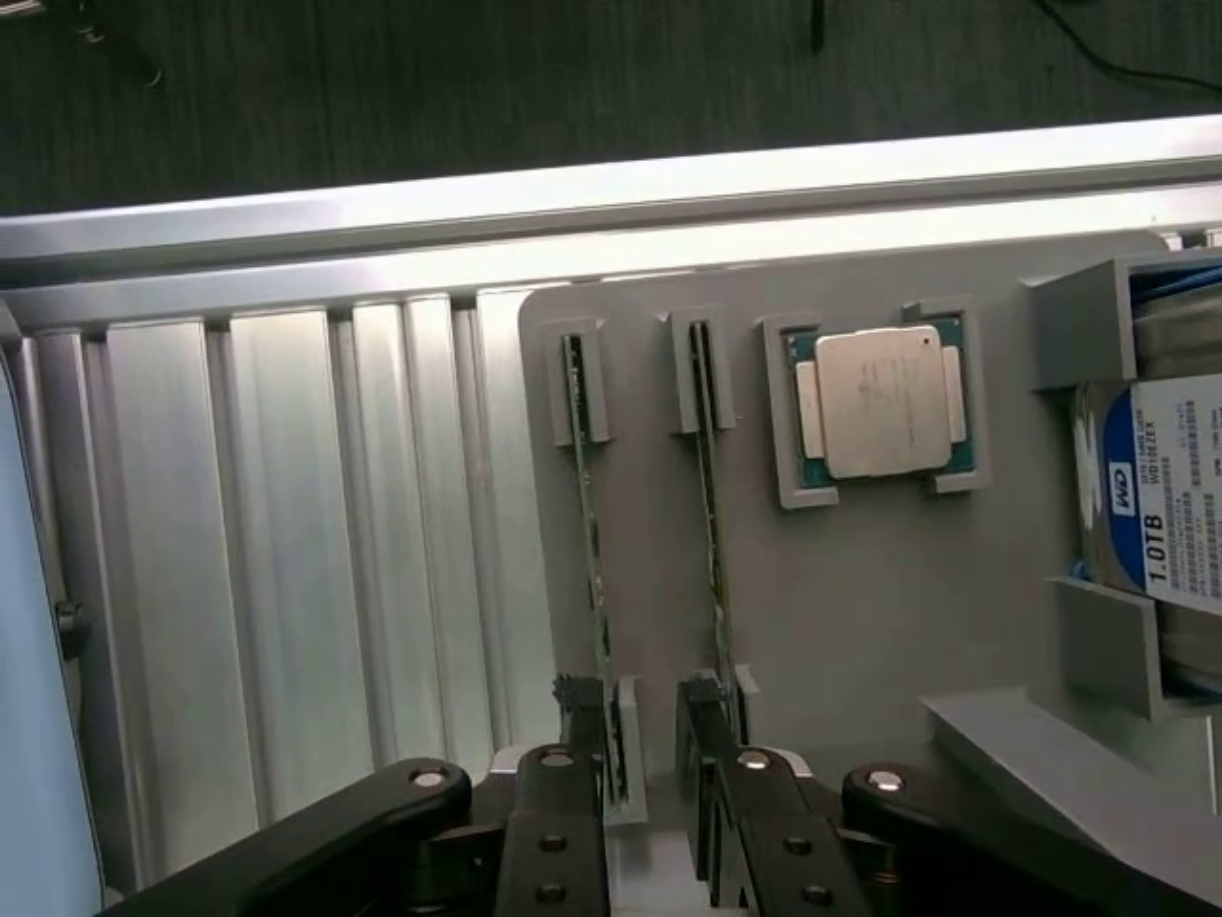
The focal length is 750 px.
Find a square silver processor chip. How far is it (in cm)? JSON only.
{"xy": [884, 402], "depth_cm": 22.2}
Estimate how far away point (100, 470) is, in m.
0.240
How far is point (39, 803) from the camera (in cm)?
19.9
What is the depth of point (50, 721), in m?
0.201
